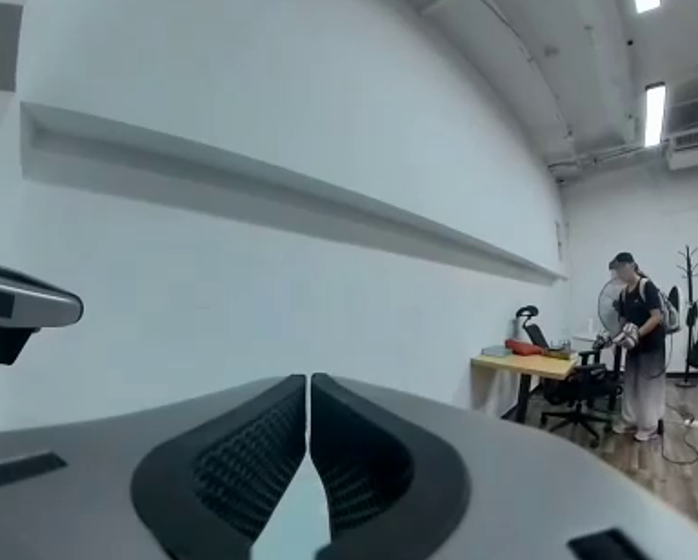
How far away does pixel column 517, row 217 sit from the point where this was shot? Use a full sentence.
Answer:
Pixel column 517, row 217 has a depth from the camera of 213.2 centimeters.
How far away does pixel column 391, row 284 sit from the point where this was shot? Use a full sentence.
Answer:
Pixel column 391, row 284 has a depth from the camera of 128.5 centimeters.
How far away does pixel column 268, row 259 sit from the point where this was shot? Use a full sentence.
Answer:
Pixel column 268, row 259 has a depth from the camera of 88.3 centimeters.
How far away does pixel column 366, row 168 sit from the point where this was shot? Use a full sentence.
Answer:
Pixel column 366, row 168 has a depth from the camera of 97.6 centimeters.
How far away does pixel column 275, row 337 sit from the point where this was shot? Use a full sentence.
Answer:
Pixel column 275, row 337 has a depth from the camera of 90.2 centimeters.
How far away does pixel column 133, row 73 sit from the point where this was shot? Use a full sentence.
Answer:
Pixel column 133, row 73 has a depth from the camera of 45.4 centimeters.
